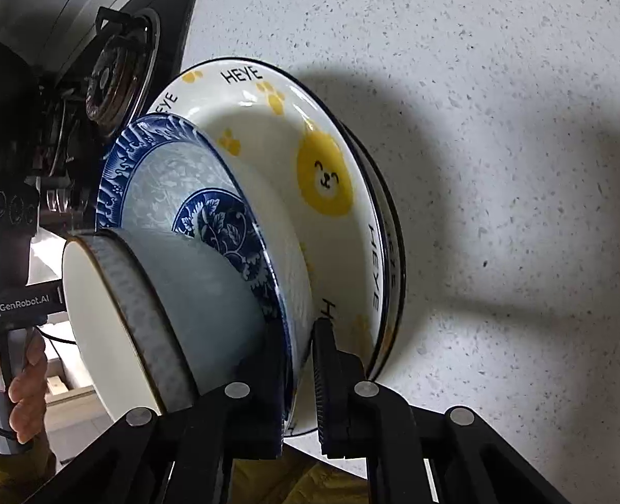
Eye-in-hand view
> Looking at this photo, is point (481, 408) or point (247, 442) farther from where the picture was taken? Return JSON.
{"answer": "point (481, 408)"}
> Looking at this photo, is point (138, 20) or point (272, 386) farther from where the picture was taken? Return JSON.
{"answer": "point (138, 20)"}
> Looking at this photo, is point (120, 258) or point (261, 9) farther from where the picture was taken? Return JSON.
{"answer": "point (261, 9)"}
> what depth is point (487, 320) at
Give it in inches. Return JSON.
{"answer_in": 5.9}
> In three-dimensional space, how far apart are point (261, 9) and point (120, 258) (inches)? Return JSON.
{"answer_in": 9.5}
> Can you estimate how far point (481, 408) is from point (247, 442) (inches)? Return JSON.
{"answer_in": 5.9}
